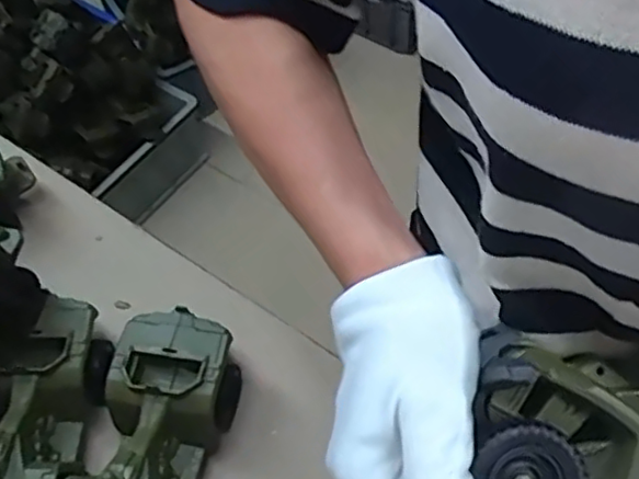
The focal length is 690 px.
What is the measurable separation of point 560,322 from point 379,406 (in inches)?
3.40

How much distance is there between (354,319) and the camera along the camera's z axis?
278mm

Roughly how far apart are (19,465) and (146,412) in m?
0.083

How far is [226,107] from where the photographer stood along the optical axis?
0.343 metres

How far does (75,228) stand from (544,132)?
523mm

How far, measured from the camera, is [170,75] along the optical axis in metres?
1.491

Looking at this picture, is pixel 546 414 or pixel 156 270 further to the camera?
pixel 156 270

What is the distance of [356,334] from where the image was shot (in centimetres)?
27.6

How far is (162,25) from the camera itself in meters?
1.450

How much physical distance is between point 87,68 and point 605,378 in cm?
130.1

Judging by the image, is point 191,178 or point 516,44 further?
point 191,178

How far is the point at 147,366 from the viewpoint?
495 millimetres

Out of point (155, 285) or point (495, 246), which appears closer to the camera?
point (495, 246)

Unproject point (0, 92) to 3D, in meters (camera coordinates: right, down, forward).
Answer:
(-0.594, -0.273, 1.342)

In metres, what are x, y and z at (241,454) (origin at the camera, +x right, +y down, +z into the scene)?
(-0.057, 0.158, 0.504)

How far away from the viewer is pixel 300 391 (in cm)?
52.5

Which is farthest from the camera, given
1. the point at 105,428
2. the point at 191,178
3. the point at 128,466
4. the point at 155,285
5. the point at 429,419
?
the point at 191,178

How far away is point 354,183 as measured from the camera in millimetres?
307

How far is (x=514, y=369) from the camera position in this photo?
24.4 centimetres

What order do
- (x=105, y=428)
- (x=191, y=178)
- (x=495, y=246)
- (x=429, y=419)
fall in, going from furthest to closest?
(x=191, y=178)
(x=105, y=428)
(x=495, y=246)
(x=429, y=419)

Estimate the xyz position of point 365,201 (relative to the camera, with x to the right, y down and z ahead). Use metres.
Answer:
(0.020, -0.017, 0.303)

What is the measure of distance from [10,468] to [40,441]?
0.043m

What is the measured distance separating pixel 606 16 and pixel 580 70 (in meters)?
0.014
